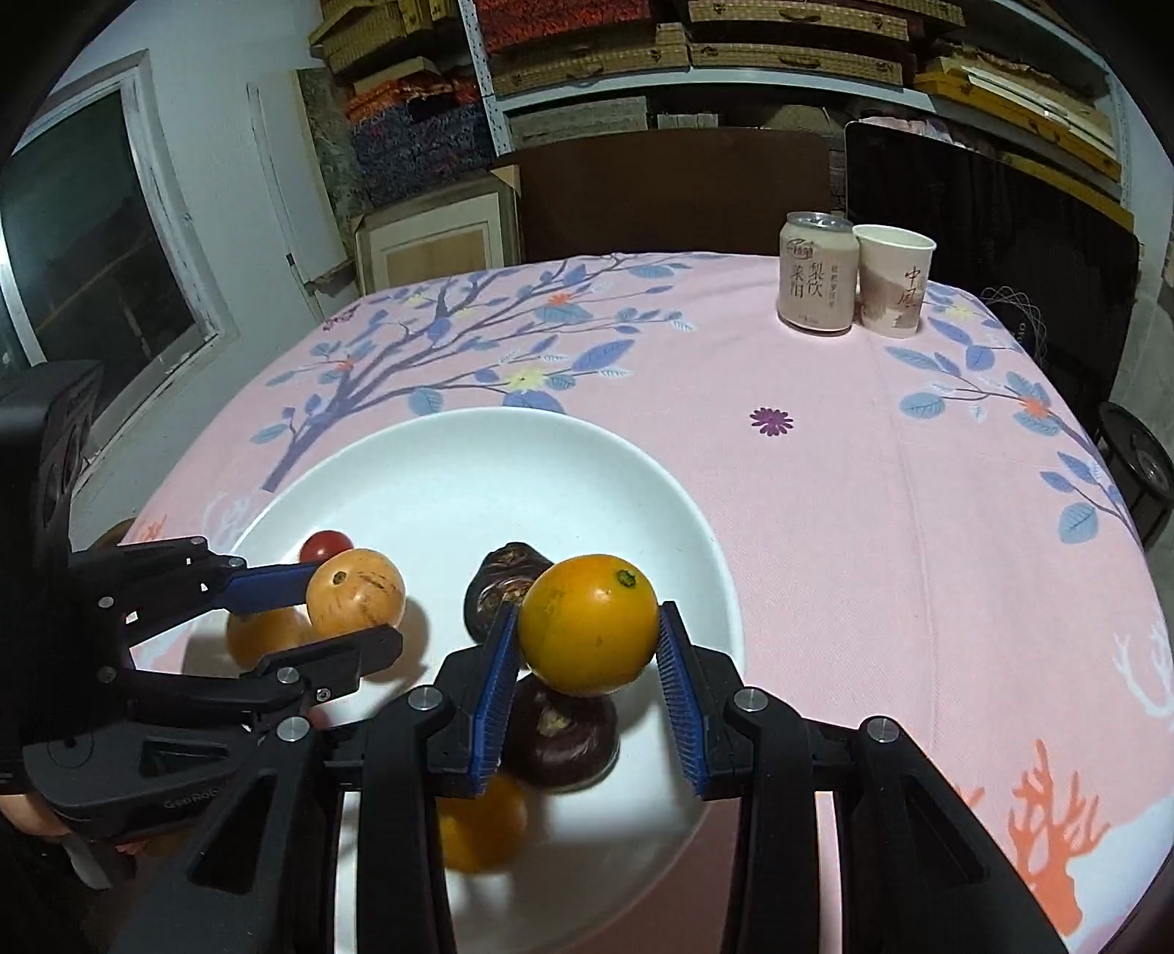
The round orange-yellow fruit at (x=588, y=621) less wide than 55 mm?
yep
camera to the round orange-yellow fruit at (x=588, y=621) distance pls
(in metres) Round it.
about 0.11 m
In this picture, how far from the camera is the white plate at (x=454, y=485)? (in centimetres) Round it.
about 23 cm
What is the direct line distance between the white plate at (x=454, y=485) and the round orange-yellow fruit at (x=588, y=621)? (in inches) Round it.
about 6 in
